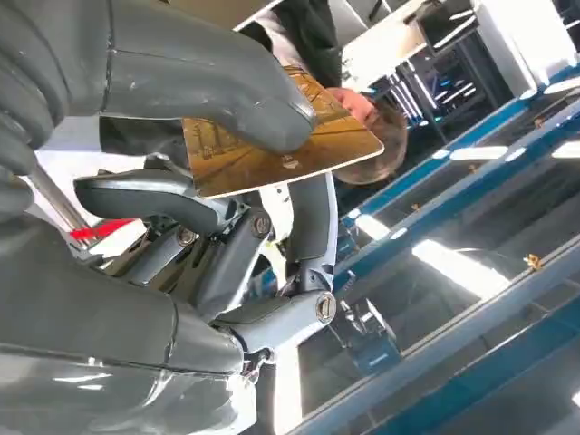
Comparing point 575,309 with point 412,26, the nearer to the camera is point 575,309.
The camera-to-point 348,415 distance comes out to 2.33 metres.
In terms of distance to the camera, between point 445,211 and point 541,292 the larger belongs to point 445,211.
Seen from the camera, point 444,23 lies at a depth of 2.76 metres.
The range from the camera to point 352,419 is 2.33 metres.
